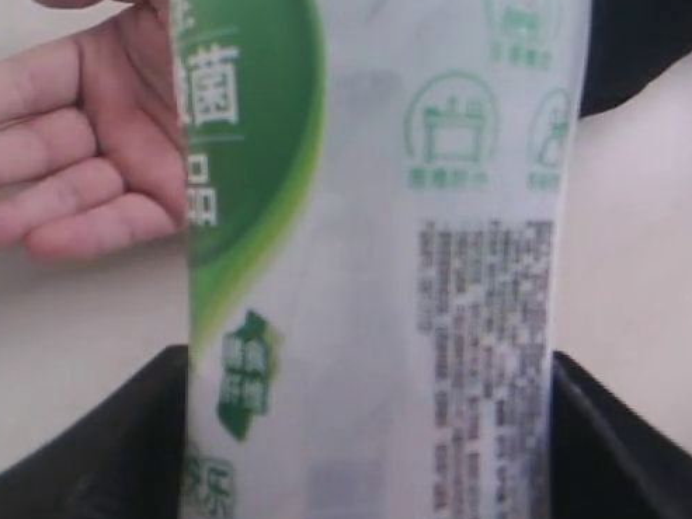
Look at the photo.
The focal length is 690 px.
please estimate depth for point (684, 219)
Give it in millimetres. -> 393 millimetres.
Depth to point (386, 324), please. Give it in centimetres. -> I'd say 8.0 centimetres.
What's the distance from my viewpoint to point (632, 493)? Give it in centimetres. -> About 7.9 centimetres.
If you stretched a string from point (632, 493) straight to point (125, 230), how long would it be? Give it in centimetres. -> 19.3 centimetres or so.
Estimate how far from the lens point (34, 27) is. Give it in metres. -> Point (34, 27) sits about 0.290 metres away.
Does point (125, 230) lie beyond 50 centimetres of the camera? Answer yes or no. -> no
